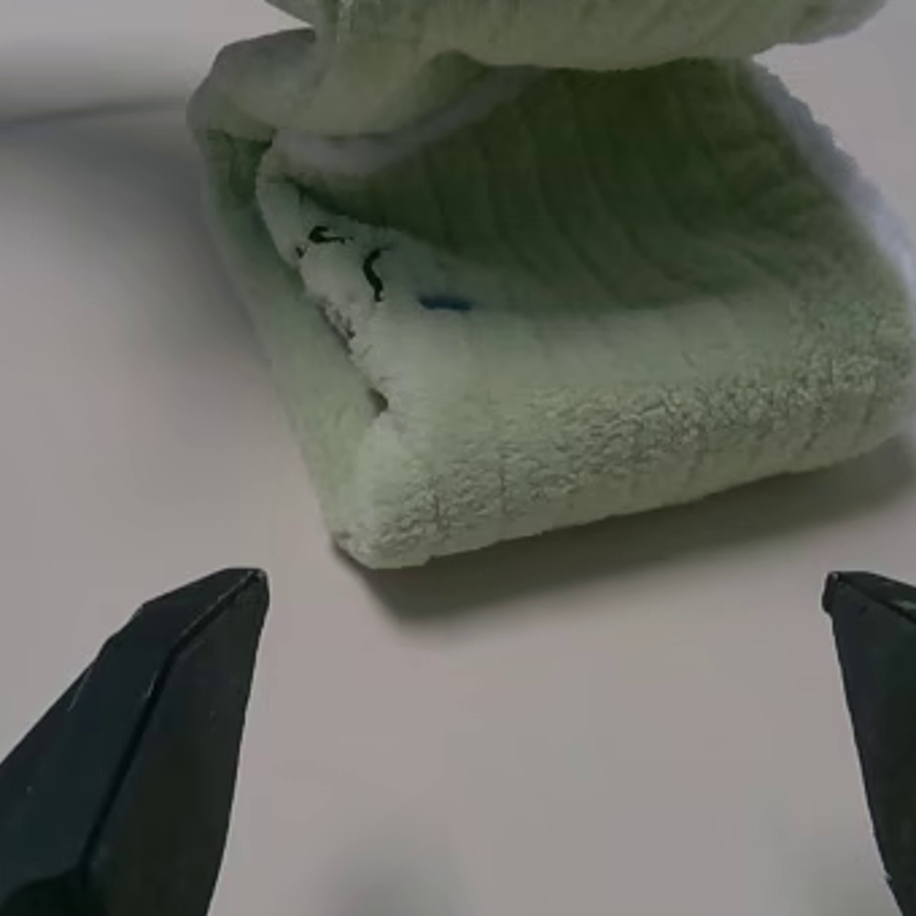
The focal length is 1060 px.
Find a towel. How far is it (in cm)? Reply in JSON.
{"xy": [607, 356], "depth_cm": 19.7}
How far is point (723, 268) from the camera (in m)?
0.215
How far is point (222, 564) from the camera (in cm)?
20.5
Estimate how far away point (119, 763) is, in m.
0.085
